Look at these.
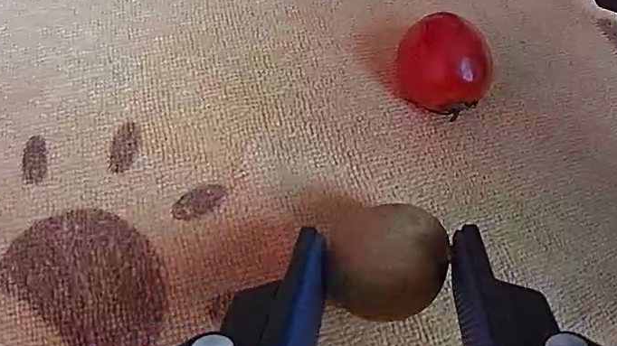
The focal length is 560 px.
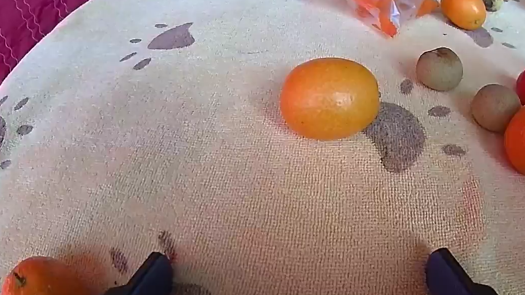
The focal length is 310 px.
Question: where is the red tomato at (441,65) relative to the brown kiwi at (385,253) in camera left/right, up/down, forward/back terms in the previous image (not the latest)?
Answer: 15 millimeters right, then 42 millimeters up, then 38 millimeters forward

